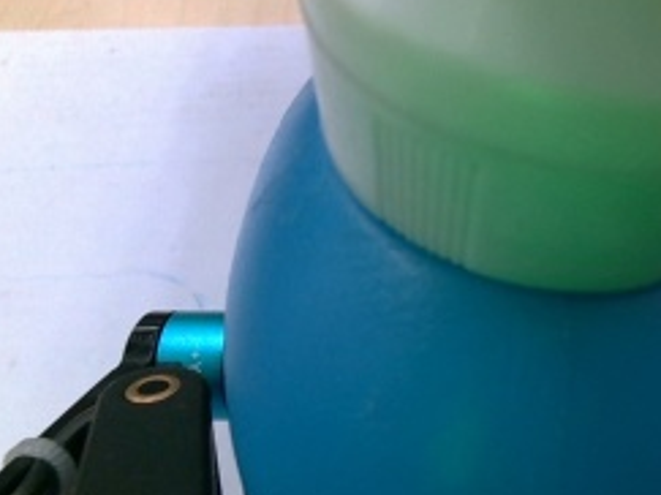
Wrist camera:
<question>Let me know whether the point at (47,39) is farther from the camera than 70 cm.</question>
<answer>no</answer>
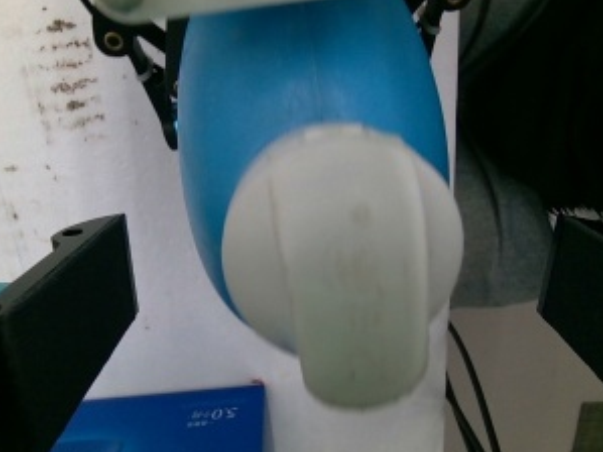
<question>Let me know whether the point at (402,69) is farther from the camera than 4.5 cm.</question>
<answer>yes</answer>
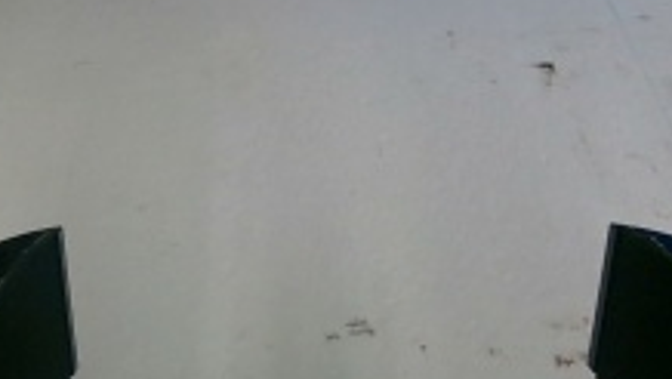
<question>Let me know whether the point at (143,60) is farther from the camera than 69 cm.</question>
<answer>no</answer>
